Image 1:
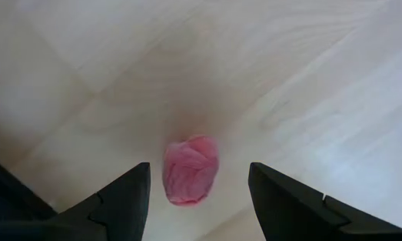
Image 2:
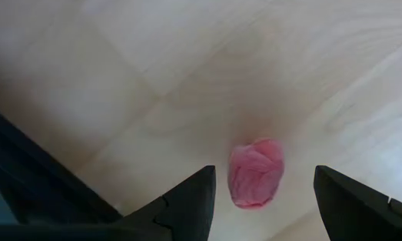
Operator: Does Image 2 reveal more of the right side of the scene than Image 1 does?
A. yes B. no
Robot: B. no
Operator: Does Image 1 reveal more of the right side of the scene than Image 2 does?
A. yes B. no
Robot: A. yes
